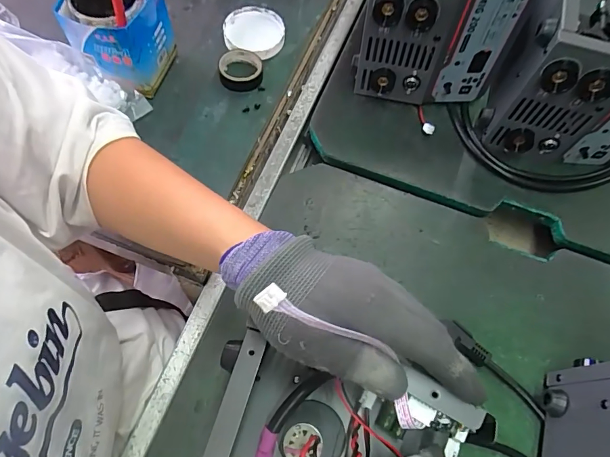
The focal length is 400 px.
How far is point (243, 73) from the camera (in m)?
0.544
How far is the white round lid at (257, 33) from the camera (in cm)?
57.7
